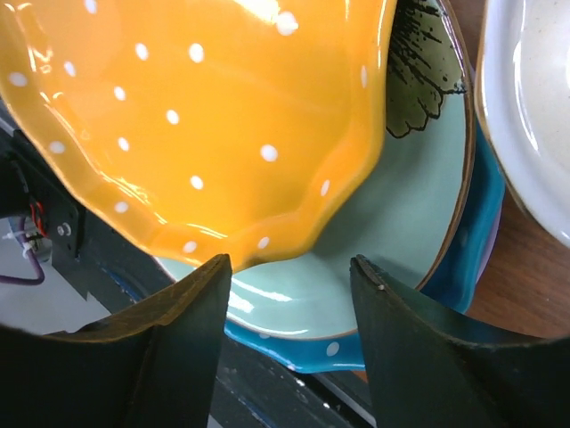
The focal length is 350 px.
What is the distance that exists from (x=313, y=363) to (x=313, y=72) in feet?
0.468

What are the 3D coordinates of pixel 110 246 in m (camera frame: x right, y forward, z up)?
(-0.170, 0.327, -0.025)

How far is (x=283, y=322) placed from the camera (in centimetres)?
18.4

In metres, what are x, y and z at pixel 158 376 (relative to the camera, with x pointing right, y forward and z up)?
(-0.028, 0.072, -0.033)

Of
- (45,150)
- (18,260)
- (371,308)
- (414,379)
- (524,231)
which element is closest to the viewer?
(414,379)

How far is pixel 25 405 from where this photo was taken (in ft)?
0.137

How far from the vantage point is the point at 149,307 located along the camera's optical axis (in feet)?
0.292

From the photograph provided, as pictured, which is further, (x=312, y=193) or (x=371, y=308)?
(x=312, y=193)

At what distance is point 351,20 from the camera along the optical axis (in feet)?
0.362

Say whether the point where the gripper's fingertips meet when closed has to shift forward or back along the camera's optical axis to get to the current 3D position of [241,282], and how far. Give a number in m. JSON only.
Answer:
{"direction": "forward", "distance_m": 0.045}

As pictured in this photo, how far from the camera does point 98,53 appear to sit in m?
0.159

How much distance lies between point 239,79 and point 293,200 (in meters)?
0.054

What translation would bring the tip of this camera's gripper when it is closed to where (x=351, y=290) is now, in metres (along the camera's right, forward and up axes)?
(0.029, 0.012, -0.015)

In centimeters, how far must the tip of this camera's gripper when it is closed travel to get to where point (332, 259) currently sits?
2.5

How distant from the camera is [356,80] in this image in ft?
0.383

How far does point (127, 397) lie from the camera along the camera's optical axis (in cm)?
6.2

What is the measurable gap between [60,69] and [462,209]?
0.193 metres

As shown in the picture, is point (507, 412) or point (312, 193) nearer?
point (507, 412)

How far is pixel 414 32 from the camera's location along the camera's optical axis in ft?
0.366

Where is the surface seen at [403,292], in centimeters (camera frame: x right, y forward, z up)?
(3.2, 9.9, -2.1)

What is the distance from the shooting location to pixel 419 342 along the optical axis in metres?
0.068

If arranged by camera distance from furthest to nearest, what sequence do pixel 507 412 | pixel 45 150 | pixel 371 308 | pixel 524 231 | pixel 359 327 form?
pixel 45 150
pixel 524 231
pixel 359 327
pixel 371 308
pixel 507 412

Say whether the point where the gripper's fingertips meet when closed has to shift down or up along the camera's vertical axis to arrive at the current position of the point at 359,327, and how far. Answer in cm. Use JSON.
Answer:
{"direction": "down", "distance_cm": 2.2}

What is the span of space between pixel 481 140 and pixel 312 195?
0.064 metres

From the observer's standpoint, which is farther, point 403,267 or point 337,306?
point 337,306

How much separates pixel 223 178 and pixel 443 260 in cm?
10.3

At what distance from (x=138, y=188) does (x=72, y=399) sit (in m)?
0.158
